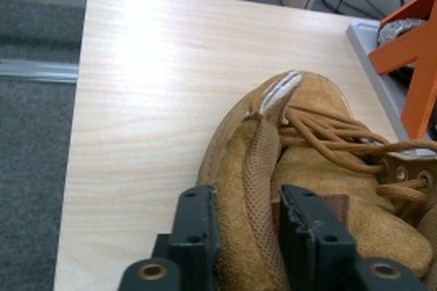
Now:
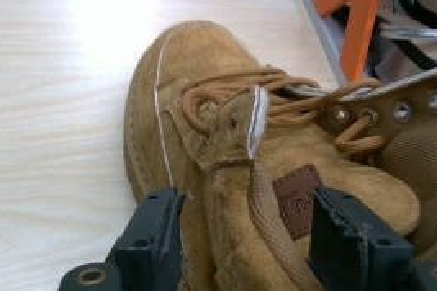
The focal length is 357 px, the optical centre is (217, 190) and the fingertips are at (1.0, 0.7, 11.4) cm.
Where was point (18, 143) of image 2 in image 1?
[105, 176]
